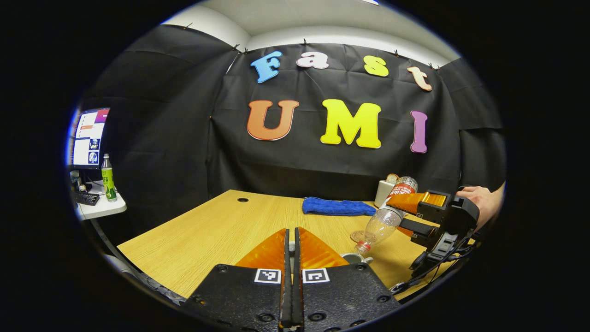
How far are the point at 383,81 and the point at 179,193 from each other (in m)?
1.466

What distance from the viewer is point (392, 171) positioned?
2.234ft

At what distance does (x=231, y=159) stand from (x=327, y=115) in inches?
24.50

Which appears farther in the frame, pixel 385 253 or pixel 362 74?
pixel 362 74

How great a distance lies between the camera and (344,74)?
719mm

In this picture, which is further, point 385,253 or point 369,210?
point 369,210

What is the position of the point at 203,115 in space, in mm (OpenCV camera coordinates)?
(-557, -378, 723)

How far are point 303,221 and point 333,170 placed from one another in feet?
1.172

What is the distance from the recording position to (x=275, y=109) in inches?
31.47

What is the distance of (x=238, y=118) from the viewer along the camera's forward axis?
2.629 ft

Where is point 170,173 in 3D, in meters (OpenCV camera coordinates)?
(-0.644, 0.026, 0.568)

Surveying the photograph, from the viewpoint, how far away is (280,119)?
789 millimetres

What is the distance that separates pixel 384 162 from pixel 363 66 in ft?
2.508

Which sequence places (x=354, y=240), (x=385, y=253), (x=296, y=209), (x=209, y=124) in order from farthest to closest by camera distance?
(x=209, y=124), (x=296, y=209), (x=354, y=240), (x=385, y=253)

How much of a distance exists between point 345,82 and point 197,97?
912 millimetres

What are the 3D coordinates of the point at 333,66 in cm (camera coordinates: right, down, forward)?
(26.7, -78.1, 73.0)

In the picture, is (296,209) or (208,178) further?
(208,178)

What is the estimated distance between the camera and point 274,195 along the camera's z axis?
798mm

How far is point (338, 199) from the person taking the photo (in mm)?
749

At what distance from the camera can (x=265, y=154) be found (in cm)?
78.0

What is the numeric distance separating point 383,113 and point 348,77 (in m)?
0.343

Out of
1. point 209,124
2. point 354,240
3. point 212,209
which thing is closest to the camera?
point 354,240

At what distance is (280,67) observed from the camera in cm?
80.4
